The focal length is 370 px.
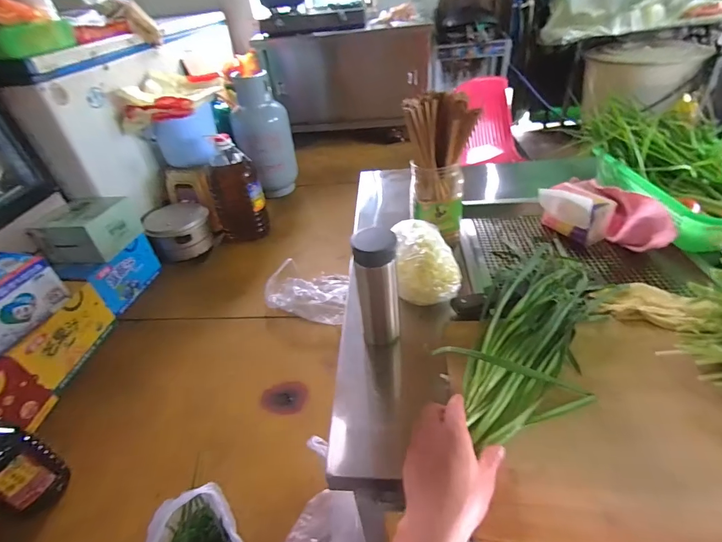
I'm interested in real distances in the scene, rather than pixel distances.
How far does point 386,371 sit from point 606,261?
1.674 feet

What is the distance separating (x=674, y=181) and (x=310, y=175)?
184.8 centimetres

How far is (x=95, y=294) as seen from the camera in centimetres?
141.8

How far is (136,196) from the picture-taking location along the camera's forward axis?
5.537ft

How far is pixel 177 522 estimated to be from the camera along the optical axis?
2.275 feet

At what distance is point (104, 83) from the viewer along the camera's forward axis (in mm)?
1565

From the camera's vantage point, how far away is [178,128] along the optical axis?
5.370ft

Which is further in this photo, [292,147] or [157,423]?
[292,147]

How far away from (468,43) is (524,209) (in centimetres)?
187.0

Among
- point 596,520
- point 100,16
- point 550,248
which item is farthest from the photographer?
point 100,16

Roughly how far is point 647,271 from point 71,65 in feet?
6.550

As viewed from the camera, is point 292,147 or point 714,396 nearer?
point 714,396

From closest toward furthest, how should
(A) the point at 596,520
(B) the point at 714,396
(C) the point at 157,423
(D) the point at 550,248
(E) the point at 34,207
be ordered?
(A) the point at 596,520
(B) the point at 714,396
(D) the point at 550,248
(C) the point at 157,423
(E) the point at 34,207

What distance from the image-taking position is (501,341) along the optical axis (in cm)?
53.5

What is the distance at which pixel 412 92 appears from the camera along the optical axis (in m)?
2.572

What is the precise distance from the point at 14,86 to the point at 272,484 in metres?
1.668

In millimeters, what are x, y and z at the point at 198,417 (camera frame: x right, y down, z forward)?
(-525, 475, 1182)

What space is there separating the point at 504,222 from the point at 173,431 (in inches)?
44.66

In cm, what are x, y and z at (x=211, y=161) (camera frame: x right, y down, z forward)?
(-72.1, -52.7, 176.3)

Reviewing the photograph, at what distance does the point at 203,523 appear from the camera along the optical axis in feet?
2.308

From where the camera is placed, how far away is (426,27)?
2382 millimetres

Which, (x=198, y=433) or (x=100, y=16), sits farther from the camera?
(x=100, y=16)

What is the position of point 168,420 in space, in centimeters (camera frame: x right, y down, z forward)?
(-58.9, 45.8, 111.9)
